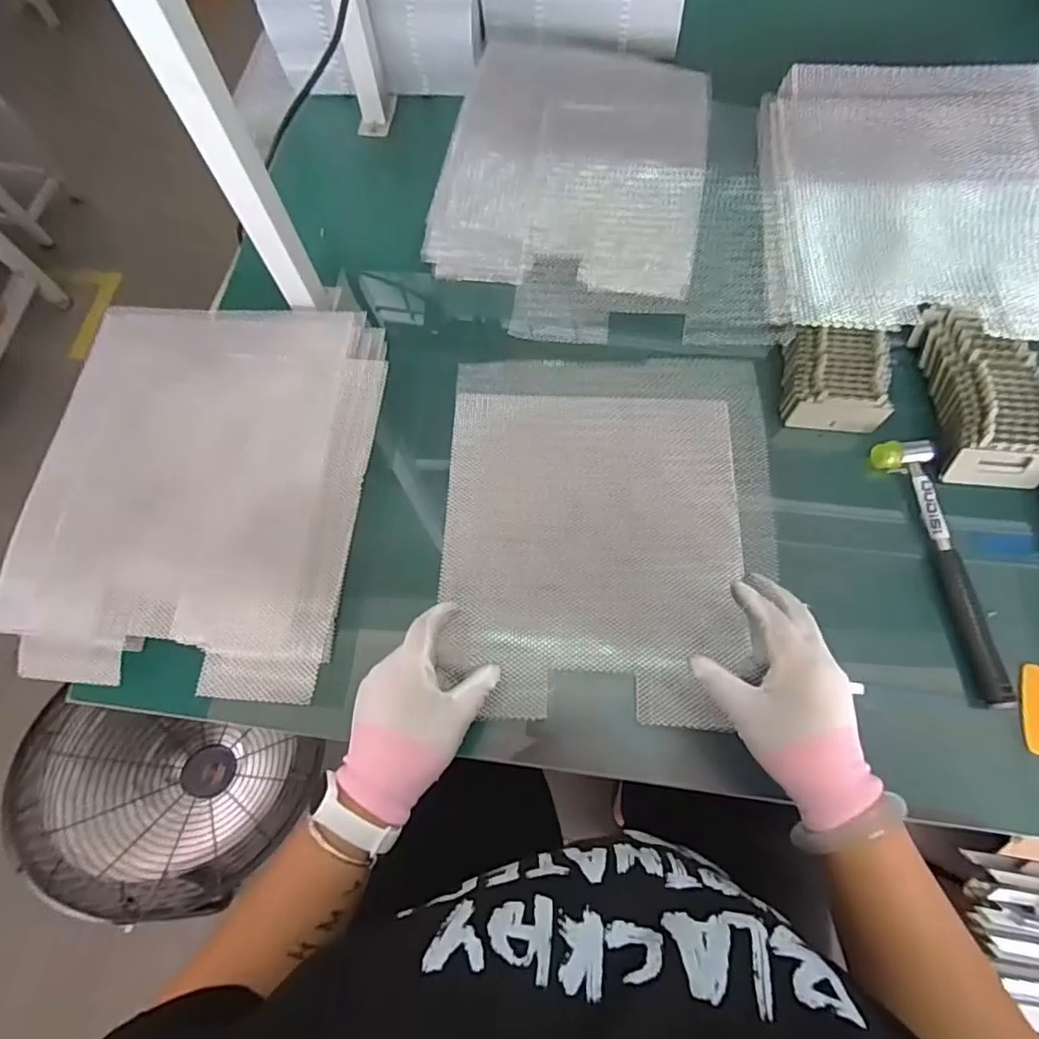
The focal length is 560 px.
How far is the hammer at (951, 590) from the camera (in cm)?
50.6
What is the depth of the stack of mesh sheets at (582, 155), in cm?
62.6
